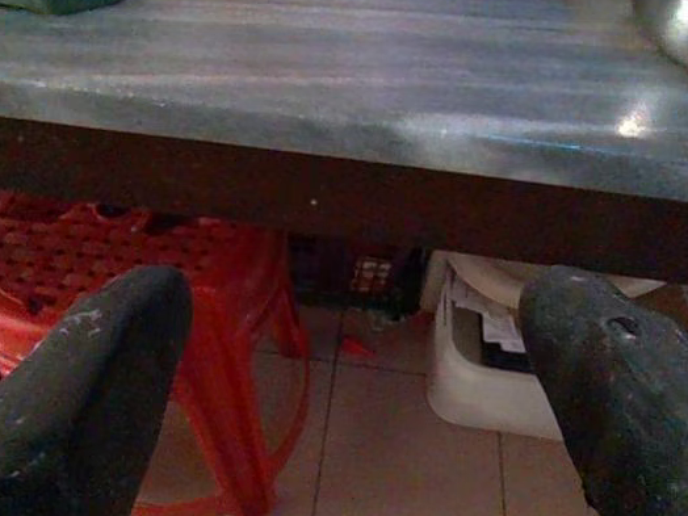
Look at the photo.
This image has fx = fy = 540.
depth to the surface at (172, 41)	8 inches.
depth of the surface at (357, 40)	9 inches.
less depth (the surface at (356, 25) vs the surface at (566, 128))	The surface at (566, 128).
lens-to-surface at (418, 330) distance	38 inches.
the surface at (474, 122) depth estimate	7 inches.
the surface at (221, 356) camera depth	20 inches.
